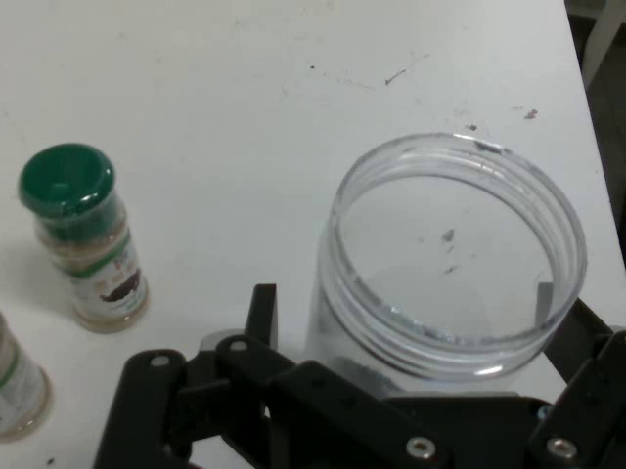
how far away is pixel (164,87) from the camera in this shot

413 millimeters

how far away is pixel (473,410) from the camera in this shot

115 millimeters

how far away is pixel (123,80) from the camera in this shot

414 millimeters

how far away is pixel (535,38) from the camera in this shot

470 millimeters

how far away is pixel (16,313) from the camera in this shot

312 millimeters

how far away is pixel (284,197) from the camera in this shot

366 millimeters

